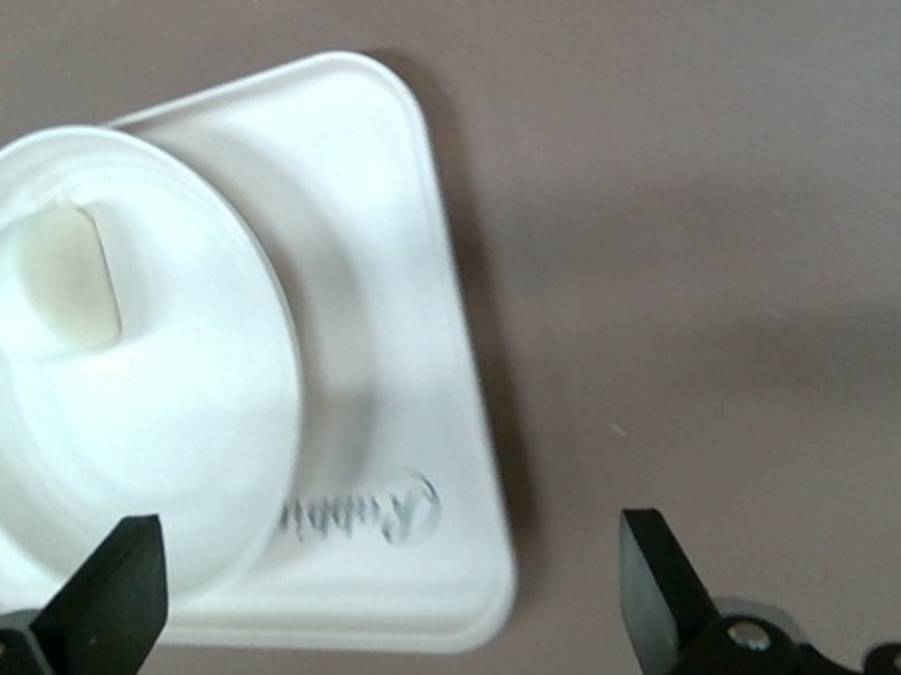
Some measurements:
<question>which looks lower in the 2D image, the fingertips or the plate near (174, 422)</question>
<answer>the fingertips</answer>
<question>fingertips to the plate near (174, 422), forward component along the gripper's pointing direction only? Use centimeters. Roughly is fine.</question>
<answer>16cm</answer>
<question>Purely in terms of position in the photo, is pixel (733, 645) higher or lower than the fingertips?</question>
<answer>lower</answer>
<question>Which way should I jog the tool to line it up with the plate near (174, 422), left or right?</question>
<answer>left</answer>
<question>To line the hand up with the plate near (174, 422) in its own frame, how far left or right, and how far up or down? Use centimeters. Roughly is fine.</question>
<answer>10cm left, 3cm down</answer>
